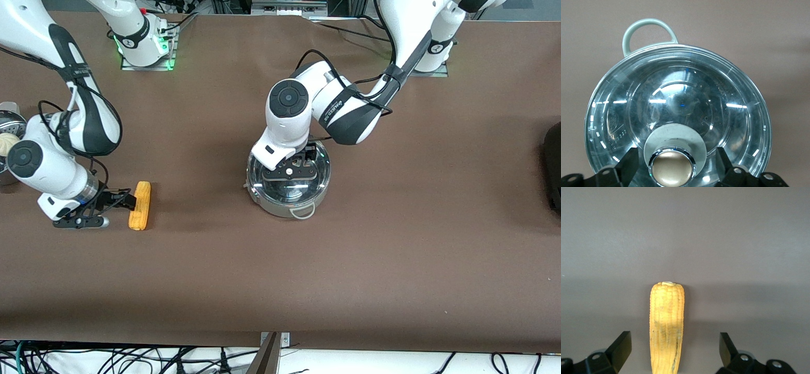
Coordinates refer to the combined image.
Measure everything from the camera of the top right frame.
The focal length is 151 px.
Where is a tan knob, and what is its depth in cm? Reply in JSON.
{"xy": [671, 170], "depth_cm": 14.0}
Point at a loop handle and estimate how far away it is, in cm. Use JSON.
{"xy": [649, 30], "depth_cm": 30.0}
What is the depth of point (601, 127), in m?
0.21
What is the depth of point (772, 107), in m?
0.33
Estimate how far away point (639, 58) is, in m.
0.19
